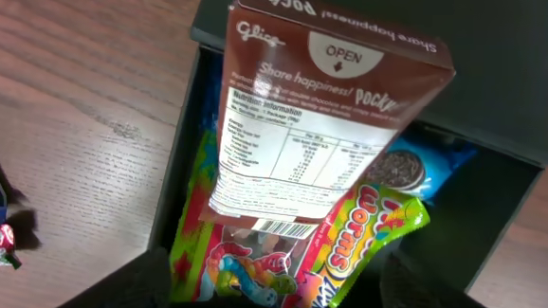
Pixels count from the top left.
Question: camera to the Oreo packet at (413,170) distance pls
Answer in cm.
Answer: From the viewpoint of this photo, the Oreo packet at (413,170) is 19.5 centimetres away.

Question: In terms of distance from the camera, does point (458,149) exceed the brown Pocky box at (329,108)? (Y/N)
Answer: Y

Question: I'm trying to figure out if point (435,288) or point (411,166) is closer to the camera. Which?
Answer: Looking at point (435,288) and point (411,166), what sits nearer the lens is point (435,288).

